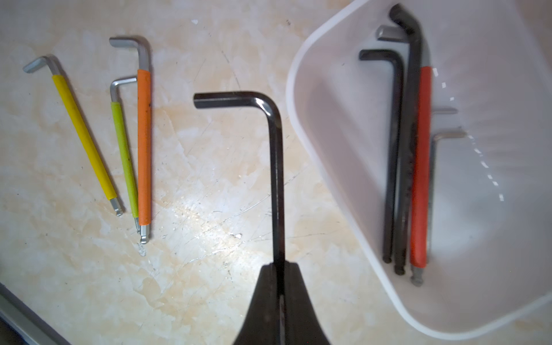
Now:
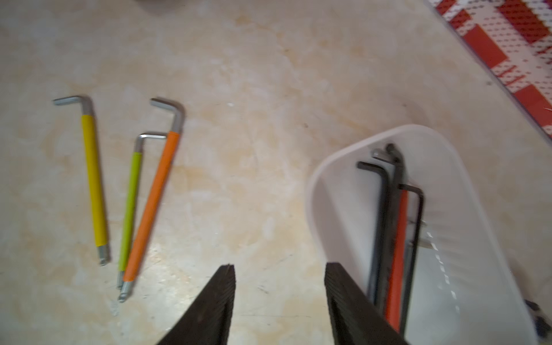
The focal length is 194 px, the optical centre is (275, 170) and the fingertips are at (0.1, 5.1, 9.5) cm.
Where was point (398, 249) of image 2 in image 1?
[420, 147]
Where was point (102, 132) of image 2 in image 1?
[78, 91]
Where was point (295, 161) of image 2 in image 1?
[283, 71]
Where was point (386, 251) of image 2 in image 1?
[404, 154]
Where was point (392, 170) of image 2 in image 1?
[406, 51]
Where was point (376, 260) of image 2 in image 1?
[392, 169]
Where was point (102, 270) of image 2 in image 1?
[121, 220]
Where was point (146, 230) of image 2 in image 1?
[146, 178]
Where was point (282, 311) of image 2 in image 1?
[294, 232]
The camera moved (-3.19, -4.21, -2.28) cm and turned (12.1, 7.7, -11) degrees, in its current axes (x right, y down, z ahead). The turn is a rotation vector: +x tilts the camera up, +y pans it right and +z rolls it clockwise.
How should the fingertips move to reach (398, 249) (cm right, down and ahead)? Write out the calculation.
Match in image 1: (420, 147)
Lens distortion: small, but non-square pixels can throw off triangulation
Depth ~ 22.8 cm
Right of the camera ~ 14.5 cm
Down from the camera ~ 8.7 cm
Offset = (right, down, depth) - fingertips = (14.5, 8.7, 22.8) - (0.1, 5.1, 9.5) = (14.4, 3.6, 13.3) cm
Would the fingertips close on that exact spot? no
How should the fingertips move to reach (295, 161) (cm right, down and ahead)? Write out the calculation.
Match in image 1: (283, 71)
Lens distortion: small, but non-square pixels can throw off triangulation
Depth ~ 24.5 cm
Right of the camera = (x - centre x) * depth / focal length = (295 - 275) * 24.5 / 194 = 2.5 cm
Down from the camera = (y - centre y) * depth / focal length = (161 - 170) * 24.5 / 194 = -1.1 cm
Offset = (right, down, depth) - fingertips = (2.5, -1.1, 24.5) - (0.1, 5.1, 9.5) = (2.4, -6.2, 15.0) cm
Would the fingertips close on that exact spot? no
